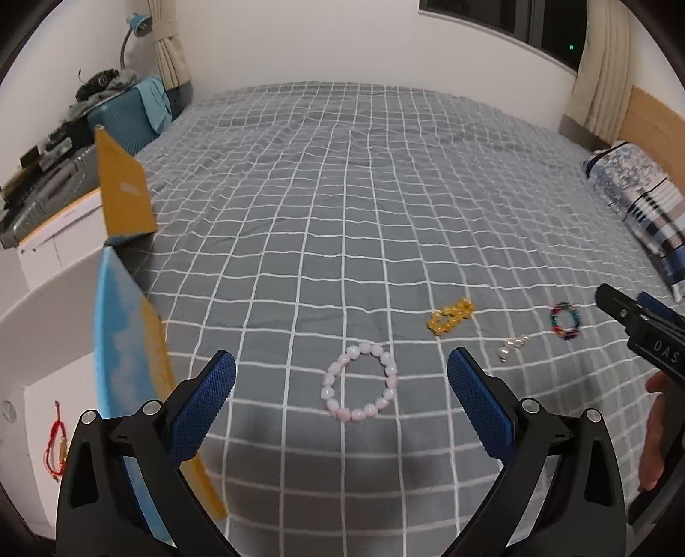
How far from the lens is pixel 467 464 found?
0.173 meters

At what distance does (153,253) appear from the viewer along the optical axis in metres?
0.320

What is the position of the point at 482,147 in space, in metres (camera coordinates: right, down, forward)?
(0.437, -0.415, 0.651)

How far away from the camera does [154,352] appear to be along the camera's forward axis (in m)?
0.197

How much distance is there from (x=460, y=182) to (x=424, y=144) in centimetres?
19.4

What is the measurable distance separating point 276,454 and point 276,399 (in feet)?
0.163

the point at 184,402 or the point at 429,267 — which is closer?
the point at 184,402

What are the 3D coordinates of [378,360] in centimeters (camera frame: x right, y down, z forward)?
(3.5, 7.4, 23.9)

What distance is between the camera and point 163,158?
0.559m

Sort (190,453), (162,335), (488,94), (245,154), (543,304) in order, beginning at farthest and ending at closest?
(488,94), (245,154), (543,304), (162,335), (190,453)

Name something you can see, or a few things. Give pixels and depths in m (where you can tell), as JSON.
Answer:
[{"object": "bed", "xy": [343, 193], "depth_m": 0.427}, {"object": "multicoloured bracelet", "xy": [565, 321]}, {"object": "pink bead bracelet", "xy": [360, 381]}, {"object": "white box", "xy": [56, 334]}, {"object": "red cord bracelet", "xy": [58, 441]}]

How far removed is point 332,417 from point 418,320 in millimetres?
132

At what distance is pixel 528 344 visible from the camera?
24.4 cm

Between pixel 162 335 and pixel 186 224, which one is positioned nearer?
pixel 162 335

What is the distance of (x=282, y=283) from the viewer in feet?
0.953

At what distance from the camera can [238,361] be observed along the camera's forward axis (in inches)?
8.96

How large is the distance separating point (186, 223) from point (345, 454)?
394mm

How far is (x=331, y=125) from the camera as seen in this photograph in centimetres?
66.4
